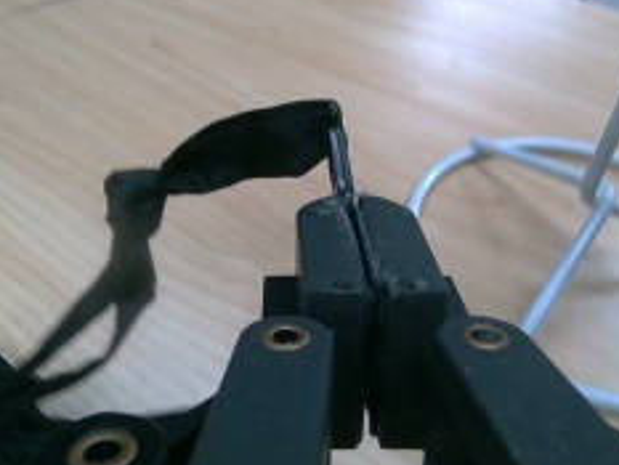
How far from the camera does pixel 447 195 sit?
241 millimetres

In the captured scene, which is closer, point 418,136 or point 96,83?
point 418,136

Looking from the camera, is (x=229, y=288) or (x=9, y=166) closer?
(x=229, y=288)

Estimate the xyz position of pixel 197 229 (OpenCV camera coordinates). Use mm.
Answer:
(-43, -1, 220)

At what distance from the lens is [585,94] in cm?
30.7

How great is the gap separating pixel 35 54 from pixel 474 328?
1.021 ft

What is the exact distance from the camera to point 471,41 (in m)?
0.346

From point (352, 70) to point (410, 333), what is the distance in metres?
0.255

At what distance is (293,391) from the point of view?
6.2 cm

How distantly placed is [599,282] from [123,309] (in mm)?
168

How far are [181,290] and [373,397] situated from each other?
4.91 inches

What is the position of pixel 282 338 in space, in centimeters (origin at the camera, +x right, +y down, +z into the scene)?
(-0.3, 1.3, 7.4)

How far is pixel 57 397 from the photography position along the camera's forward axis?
0.169 metres

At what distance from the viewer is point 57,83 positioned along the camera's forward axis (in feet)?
0.954

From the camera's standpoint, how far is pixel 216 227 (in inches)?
8.74

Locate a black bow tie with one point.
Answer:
(142, 259)

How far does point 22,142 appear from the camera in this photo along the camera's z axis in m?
0.255

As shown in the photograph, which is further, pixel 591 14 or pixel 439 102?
pixel 591 14
